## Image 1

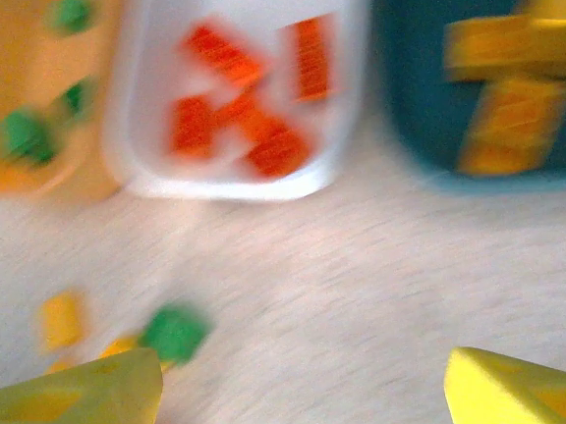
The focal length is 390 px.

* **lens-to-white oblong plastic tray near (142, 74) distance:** 290 mm
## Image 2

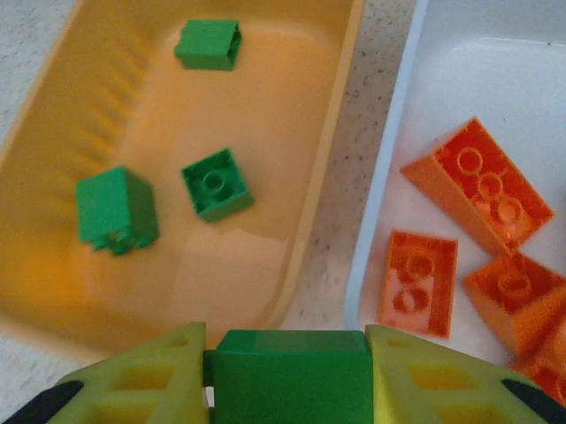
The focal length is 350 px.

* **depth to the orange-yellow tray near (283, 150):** 220 mm
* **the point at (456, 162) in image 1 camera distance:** 248 mm
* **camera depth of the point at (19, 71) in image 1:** 387 mm
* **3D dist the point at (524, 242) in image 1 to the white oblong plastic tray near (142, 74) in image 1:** 286 mm
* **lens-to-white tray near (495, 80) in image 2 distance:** 206 mm
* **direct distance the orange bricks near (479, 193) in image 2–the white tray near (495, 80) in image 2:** 85 mm
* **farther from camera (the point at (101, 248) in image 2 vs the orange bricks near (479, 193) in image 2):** the point at (101, 248) in image 2
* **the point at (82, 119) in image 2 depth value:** 211 mm
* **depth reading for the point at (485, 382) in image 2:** 61 mm
